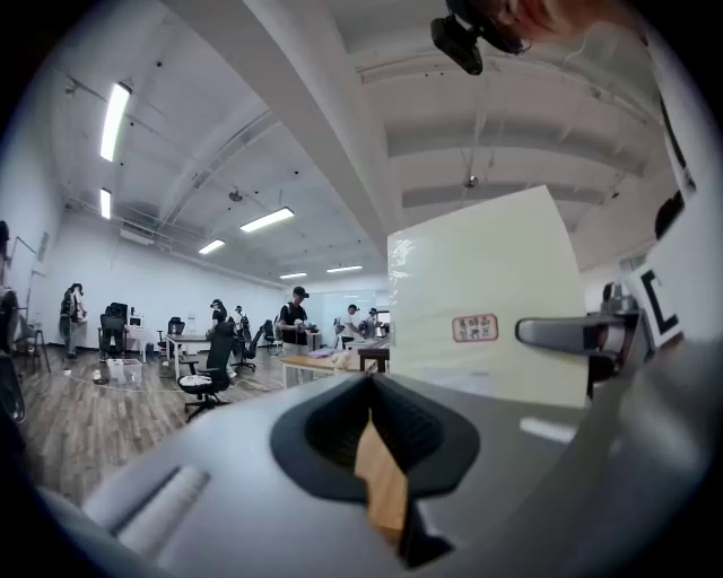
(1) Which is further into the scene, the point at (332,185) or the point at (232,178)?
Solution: The point at (232,178).
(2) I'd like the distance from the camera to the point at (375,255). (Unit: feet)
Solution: 18.8 feet.
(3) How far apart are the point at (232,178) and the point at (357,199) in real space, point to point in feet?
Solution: 9.1 feet.
